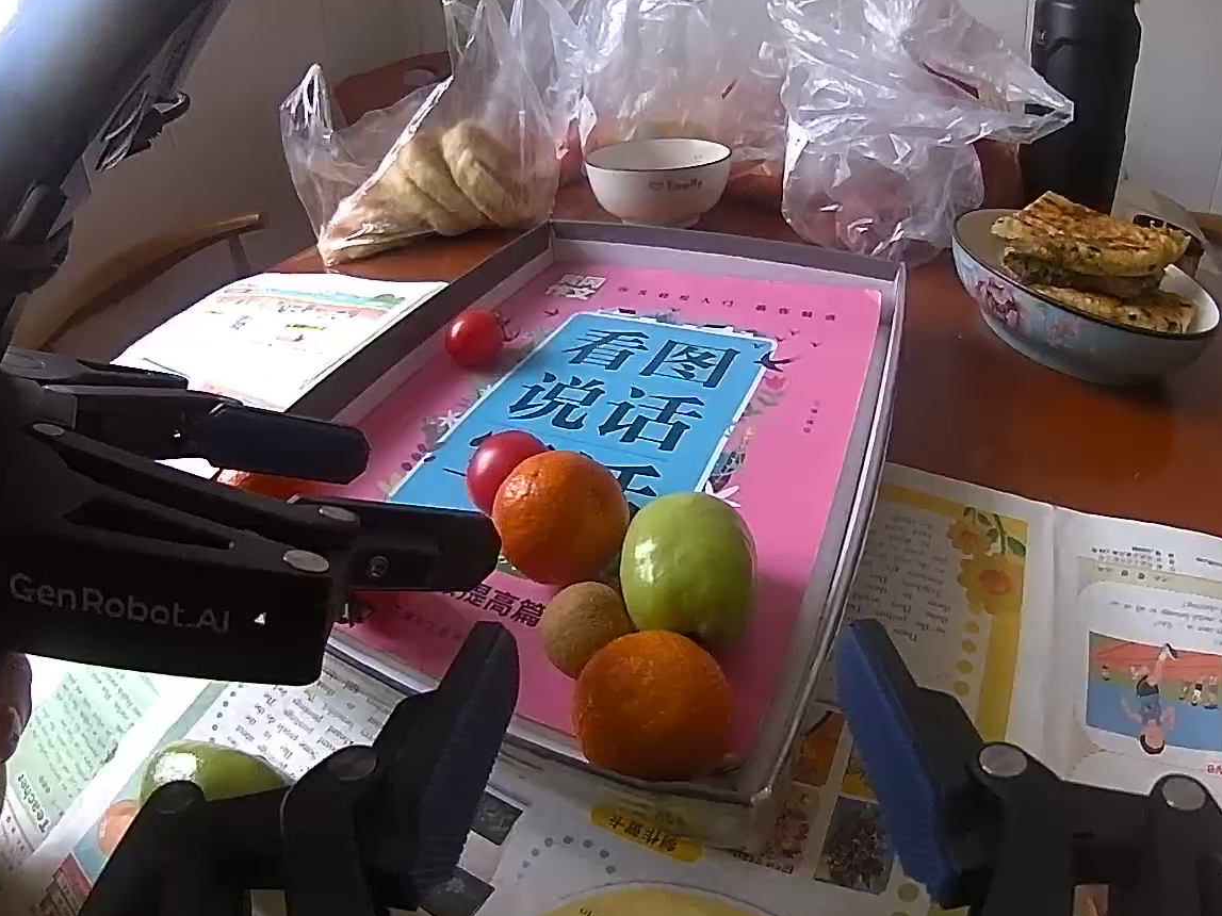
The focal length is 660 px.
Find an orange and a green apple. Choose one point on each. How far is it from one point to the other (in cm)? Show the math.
Orange: pixel (650, 710), depth ≈ 13.5 cm
Green apple: pixel (686, 561), depth ≈ 16.4 cm
Difference across the image ≈ 3.0 cm
Depth difference = 16.4 - 13.5 = 2.9 cm
Straight-line distance = √(difference across the image² + depth difference²) = √(3.0² + 2.9²) = 4.2 cm
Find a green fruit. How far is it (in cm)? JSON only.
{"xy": [224, 772], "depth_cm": 11.8}
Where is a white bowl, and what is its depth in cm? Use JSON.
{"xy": [668, 181], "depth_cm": 43.3}
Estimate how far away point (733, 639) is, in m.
0.165
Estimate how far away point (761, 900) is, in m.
0.135
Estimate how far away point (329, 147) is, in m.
0.423
